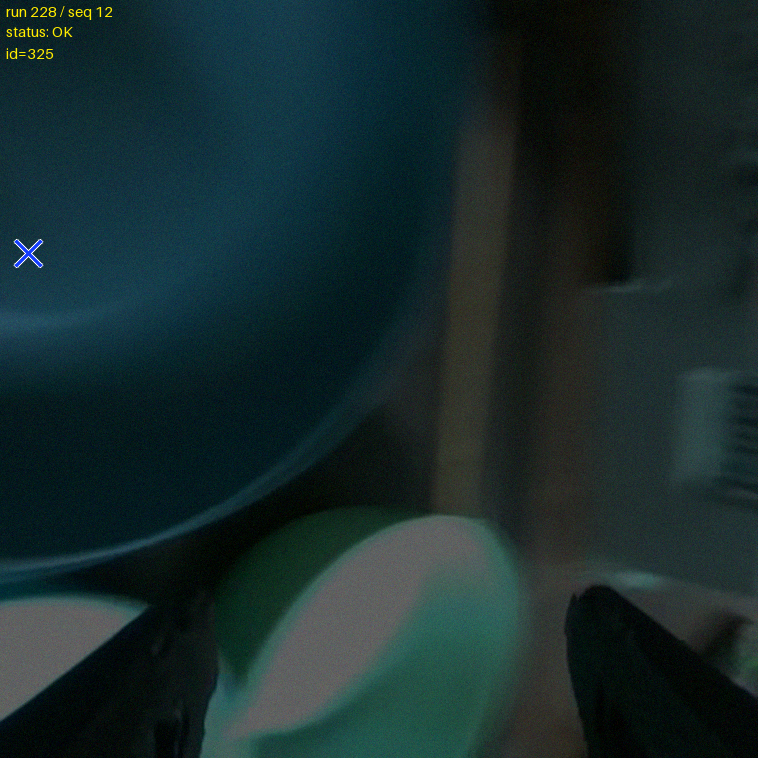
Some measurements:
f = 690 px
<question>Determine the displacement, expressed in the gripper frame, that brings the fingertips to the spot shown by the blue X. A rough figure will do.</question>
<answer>86 mm to the left / 27 mm up / 90 mm forward</answer>
